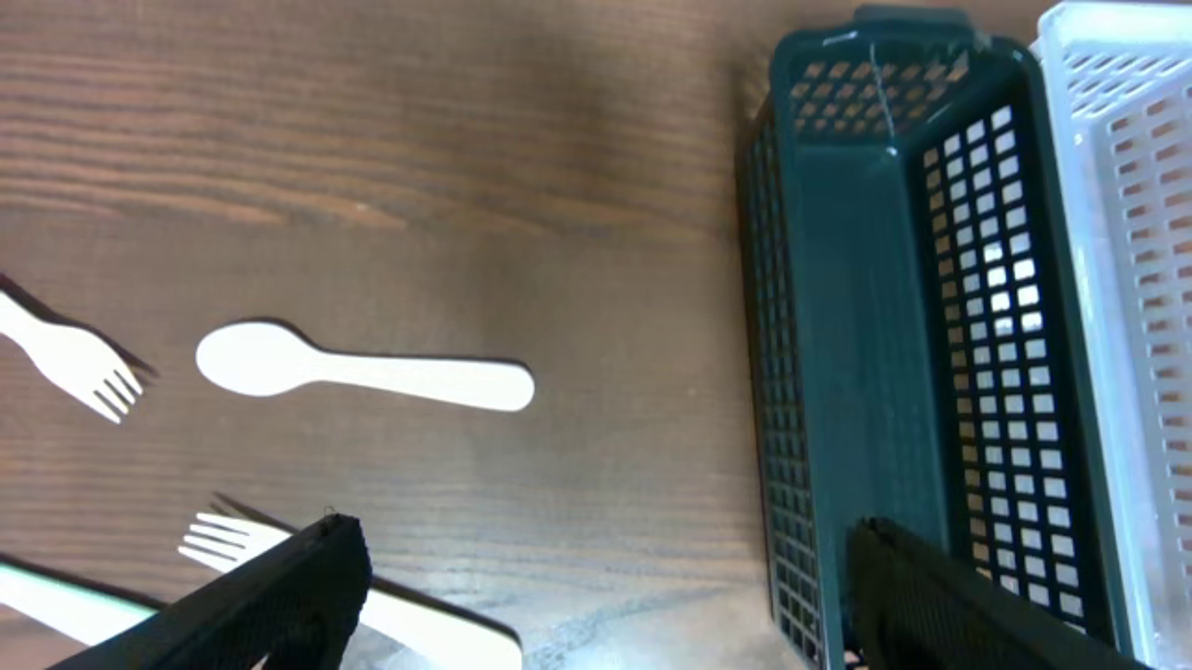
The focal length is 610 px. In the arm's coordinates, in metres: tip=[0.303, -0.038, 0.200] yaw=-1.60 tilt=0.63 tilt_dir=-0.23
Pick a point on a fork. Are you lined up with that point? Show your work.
Fork: pixel (81, 363)
Going straight down, the gripper lands at: (535, 468)
Error right in the image ≈ -0.211 m
Error up in the image ≈ 0.047 m
Image right, in the arm's axes = (cos(yaw), sin(yaw)) = (cos(-1.60), sin(-1.60)) = (-0.029, -1.000)
Image up, in the arm's axes = (-sin(yaw), cos(yaw)) = (1.000, -0.029)
Move = error right × image right + error up × image up = -0.211 × (-0.029, -1.000) + 0.047 × (1.000, -0.029) = (0.053, 0.210) m
Target = tip + move = (0.303, -0.038) + (0.053, 0.210) = (0.356, 0.172) m
Distance to move = √(0.053² + 0.210²) = 0.217 m
Lined up (within 0.02 m)? 0.217 ≥ 0.02, so no
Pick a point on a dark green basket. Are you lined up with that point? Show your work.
Dark green basket: pixel (924, 393)
Going straight down, the gripper lands at: (535, 468)
Error right in the image ≈ 0.211 m
Error up in the image ≈ 0.040 m
Image right, in the arm's axes = (cos(yaw), sin(yaw)) = (cos(-1.60), sin(-1.60)) = (-0.029, -1.000)
Image up, in the arm's axes = (-sin(yaw), cos(yaw)) = (1.000, -0.029)
Move = error right × image right + error up × image up = 0.211 × (-0.029, -1.000) + 0.040 × (1.000, -0.029) = (0.034, -0.212) m
Target = tip + move = (0.303, -0.038) + (0.034, -0.212) = (0.337, -0.250) m
Distance to move = √(0.034² + (-0.212)²) = 0.215 m
Lined up (within 0.02 m)? 0.215 ≥ 0.02, so no
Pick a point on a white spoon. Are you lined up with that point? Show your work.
White spoon: pixel (254, 356)
Going straight down, the gripper lands at: (535, 468)
Error right in the image ≈ -0.137 m
Error up in the image ≈ 0.052 m
Image right, in the arm's axes = (cos(yaw), sin(yaw)) = (cos(-1.60), sin(-1.60)) = (-0.029, -1.000)
Image up, in the arm's axes = (-sin(yaw), cos(yaw)) = (1.000, -0.029)
Move = error right × image right + error up × image up = -0.137 × (-0.029, -1.000) + 0.052 × (1.000, -0.029) = (0.056, 0.135) m
Target = tip + move = (0.303, -0.038) + (0.056, 0.135) = (0.359, 0.097) m
Distance to move = √(0.056² + 0.135²) = 0.146 m
Lined up (within 0.02 m)? 0.146 ≥ 0.02, so no
